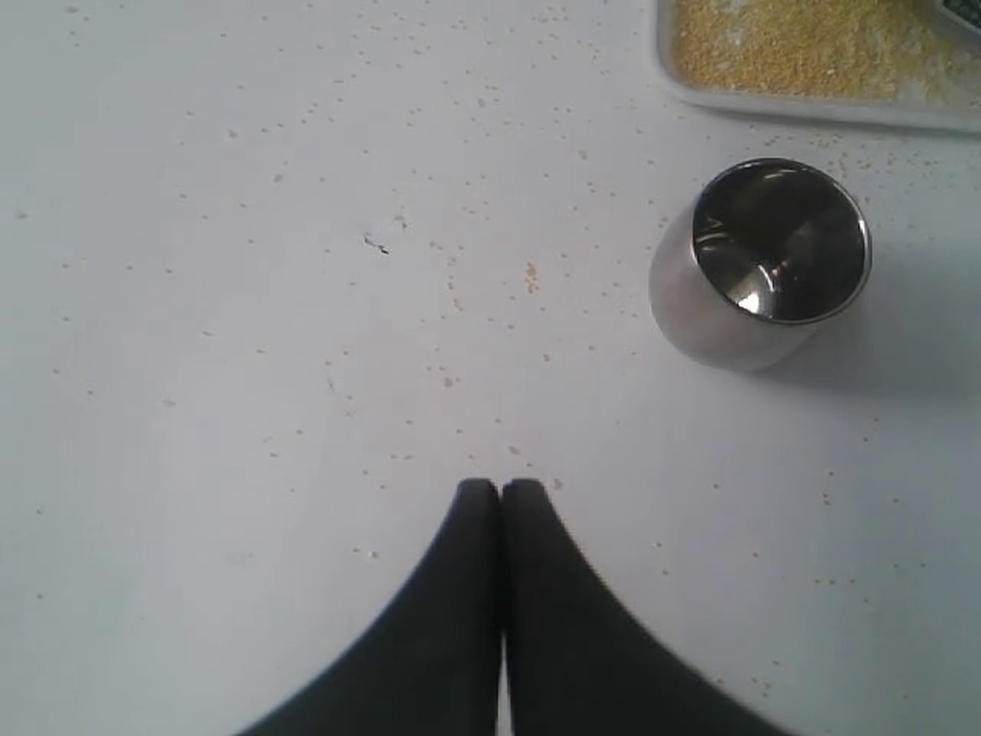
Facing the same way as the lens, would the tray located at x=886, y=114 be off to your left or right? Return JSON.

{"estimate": "right"}

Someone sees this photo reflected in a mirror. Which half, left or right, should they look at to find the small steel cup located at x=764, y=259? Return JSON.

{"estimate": "left"}

